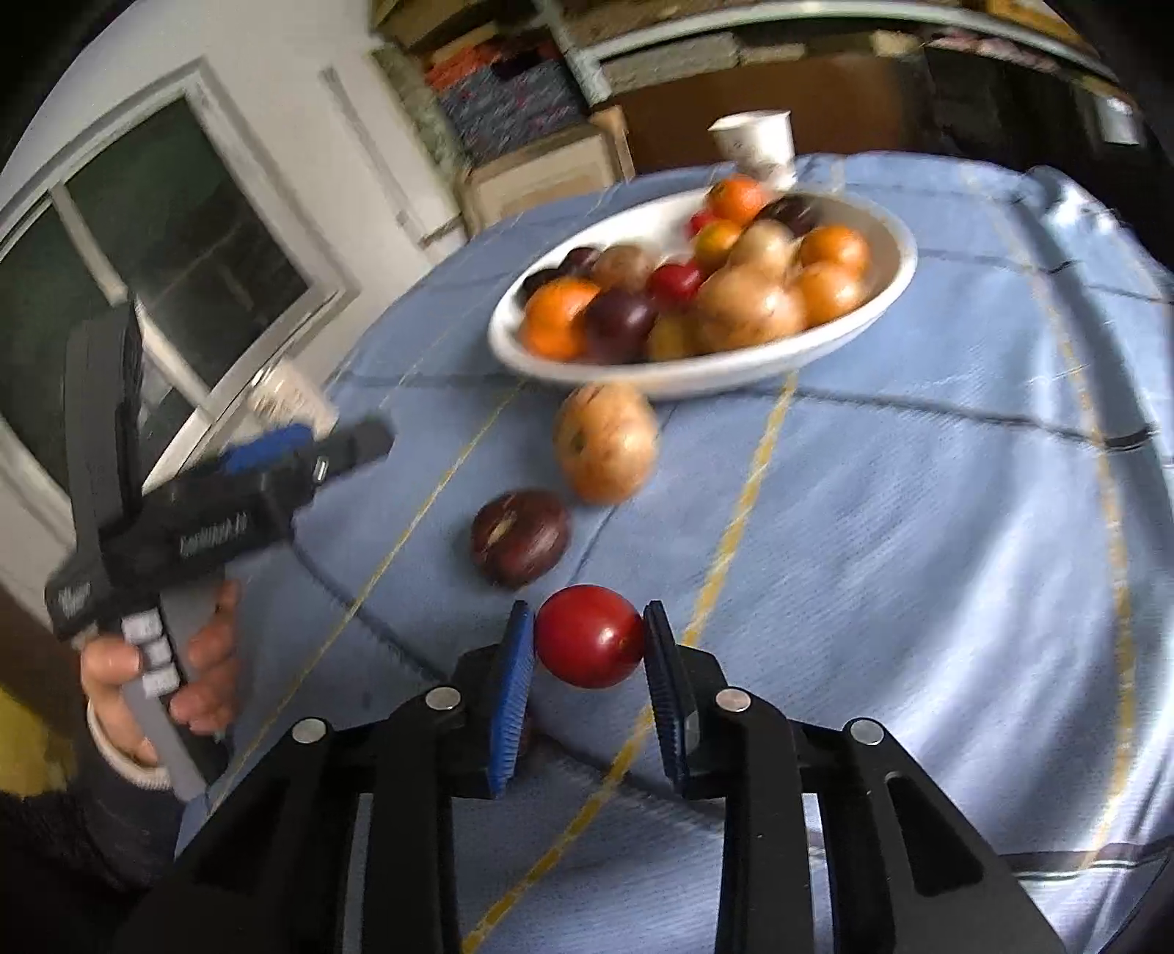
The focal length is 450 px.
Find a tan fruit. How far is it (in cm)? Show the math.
Pixel: (605, 428)
Opposite edges: (606, 384), (606, 504)
Span in the image = 504 - 384 = 120 px
Physical span ≈ 4.5 cm
Distance from the camera = focal length * physical span / span in the image = 450 * 4.5 / 120 = 16.9 cm
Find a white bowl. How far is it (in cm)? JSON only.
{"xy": [658, 223], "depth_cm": 31.7}
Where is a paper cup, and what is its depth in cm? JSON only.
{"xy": [756, 140], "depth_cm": 29.4}
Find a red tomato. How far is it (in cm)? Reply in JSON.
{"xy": [588, 634], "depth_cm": 11.2}
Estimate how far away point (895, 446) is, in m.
0.14
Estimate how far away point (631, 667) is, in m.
0.12
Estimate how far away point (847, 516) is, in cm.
13.9
